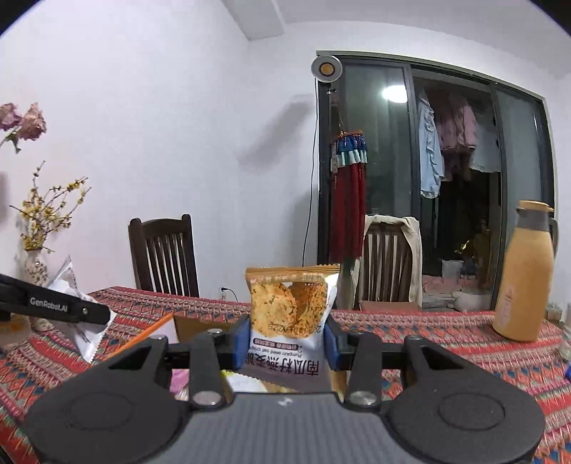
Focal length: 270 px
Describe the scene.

Black gripper jaws hold an orange-and-white packet over an open box on a cloth-covered table. Another dark gripper on the left holds a crinkled white item. Behind the table are wooden chairs, a white wall and an open, dark-framed doorway or wardrobe with clothes hanging in it.

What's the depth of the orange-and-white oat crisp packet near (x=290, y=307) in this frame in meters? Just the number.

0.12

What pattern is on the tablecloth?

It has rows of small, multicoloured woven-looking motifs on a reddish background.

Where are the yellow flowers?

In a vase on the left.

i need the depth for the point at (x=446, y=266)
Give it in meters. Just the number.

3.17

